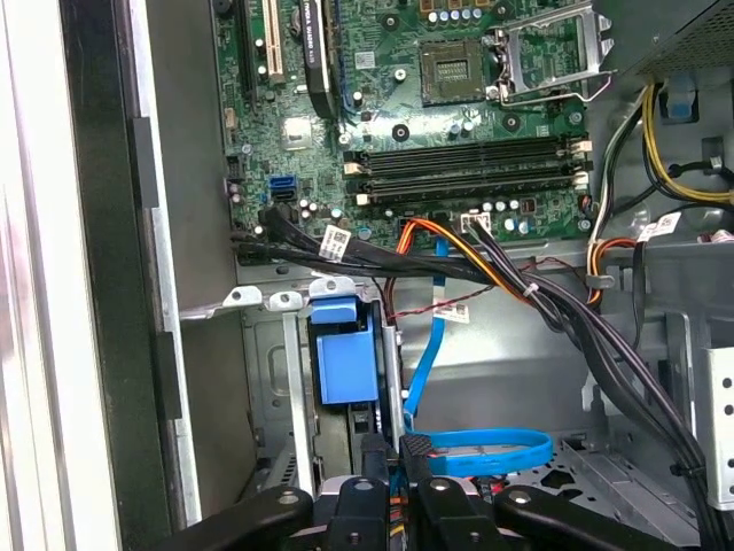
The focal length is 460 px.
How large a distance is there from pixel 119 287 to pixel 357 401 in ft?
0.310

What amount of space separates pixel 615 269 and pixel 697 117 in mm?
137

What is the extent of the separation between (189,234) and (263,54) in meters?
0.147

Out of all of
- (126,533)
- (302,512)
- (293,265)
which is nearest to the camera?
(302,512)

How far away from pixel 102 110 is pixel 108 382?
0.094 metres

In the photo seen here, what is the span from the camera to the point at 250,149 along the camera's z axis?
30.7cm

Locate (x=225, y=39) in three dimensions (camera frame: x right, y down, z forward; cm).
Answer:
(-9.5, -16.5, 30.9)

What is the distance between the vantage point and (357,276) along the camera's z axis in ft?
0.837

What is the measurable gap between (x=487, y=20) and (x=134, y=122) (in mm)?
250

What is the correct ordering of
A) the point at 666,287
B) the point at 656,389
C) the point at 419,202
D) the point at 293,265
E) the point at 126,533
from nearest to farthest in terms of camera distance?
the point at 126,533, the point at 656,389, the point at 666,287, the point at 419,202, the point at 293,265

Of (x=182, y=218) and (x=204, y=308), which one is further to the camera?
(x=182, y=218)

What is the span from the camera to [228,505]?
248 mm

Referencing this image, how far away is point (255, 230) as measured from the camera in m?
0.301

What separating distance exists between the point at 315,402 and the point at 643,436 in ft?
0.728

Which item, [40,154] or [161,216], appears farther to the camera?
[40,154]

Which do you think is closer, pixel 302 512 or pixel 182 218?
pixel 302 512

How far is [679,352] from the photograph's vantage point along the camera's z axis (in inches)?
11.63

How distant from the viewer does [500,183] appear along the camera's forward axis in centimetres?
29.7

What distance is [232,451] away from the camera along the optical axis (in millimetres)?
269

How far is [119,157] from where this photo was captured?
15.5 centimetres

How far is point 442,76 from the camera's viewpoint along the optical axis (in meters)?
0.306

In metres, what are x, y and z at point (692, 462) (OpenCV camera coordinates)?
(0.142, 0.079, 0.195)

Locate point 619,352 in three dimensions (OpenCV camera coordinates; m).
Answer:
(0.130, 0.037, 0.230)
